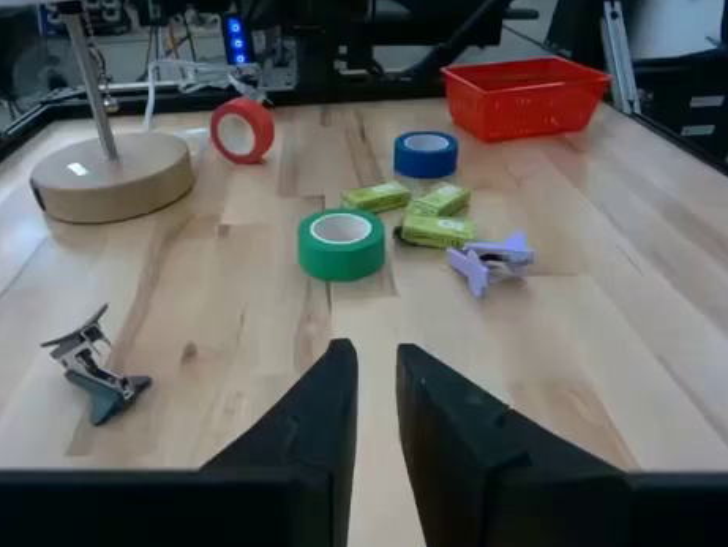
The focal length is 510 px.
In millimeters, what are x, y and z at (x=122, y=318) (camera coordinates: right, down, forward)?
(-176, 33, 360)

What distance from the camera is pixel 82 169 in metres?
0.485

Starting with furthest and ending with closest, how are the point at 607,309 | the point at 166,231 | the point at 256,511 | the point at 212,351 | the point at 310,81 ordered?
the point at 310,81 > the point at 166,231 > the point at 607,309 > the point at 212,351 > the point at 256,511

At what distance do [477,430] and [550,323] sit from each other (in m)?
0.308

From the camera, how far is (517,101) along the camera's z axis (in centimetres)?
60.0

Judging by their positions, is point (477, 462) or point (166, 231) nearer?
point (477, 462)

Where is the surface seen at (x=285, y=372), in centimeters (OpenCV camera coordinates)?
(-5.0, 6.2, 32.0)

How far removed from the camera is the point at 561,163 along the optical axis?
55.3 centimetres

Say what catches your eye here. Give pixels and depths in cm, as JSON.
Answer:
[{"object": "purple staple remover", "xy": [491, 258], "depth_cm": 40.1}]

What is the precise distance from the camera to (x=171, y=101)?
2.344ft

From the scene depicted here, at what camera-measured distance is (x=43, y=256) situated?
1.390 feet

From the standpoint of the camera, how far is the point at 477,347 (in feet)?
1.106

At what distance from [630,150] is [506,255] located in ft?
0.945

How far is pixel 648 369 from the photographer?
1.060 feet

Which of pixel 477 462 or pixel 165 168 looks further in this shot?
pixel 165 168

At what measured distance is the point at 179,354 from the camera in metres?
0.331

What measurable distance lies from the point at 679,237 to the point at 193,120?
1.843ft
